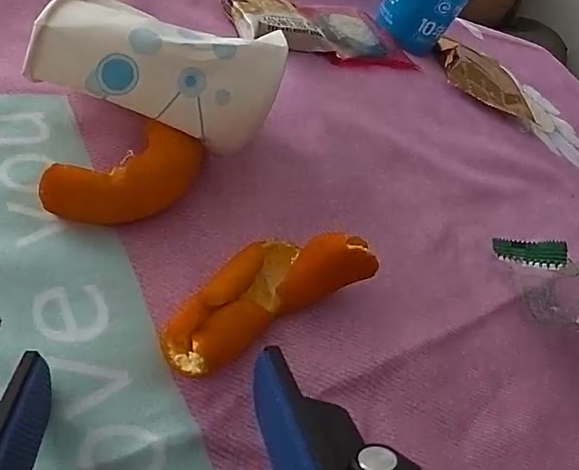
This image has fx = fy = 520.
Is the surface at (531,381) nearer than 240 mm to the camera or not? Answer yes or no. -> yes
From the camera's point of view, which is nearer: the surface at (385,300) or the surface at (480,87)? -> the surface at (385,300)
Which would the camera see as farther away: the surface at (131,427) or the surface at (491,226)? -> the surface at (491,226)
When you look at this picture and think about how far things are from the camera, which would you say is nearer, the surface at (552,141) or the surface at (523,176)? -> the surface at (523,176)
